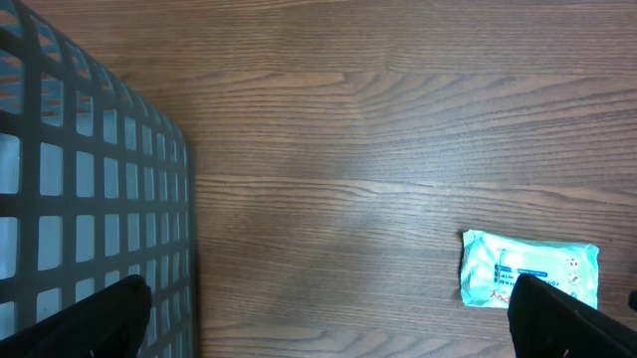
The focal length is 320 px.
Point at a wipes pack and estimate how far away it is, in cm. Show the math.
Pixel: (501, 257)
Endpoints: (462, 267), (597, 274)
Span in pixels = √((597 − 462)² + (274 − 267)²) = 135 px
True span ≈ 12.5 cm
Depth = focal length × true span / span in pixels = 320 × 12.5 / 135 = 29.6 cm
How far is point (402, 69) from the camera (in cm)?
36.3
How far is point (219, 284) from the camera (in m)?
0.362
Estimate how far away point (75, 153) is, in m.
0.179
